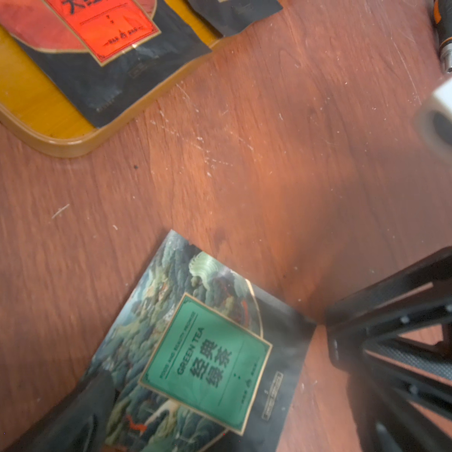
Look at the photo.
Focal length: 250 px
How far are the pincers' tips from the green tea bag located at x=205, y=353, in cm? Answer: 2.7 cm.
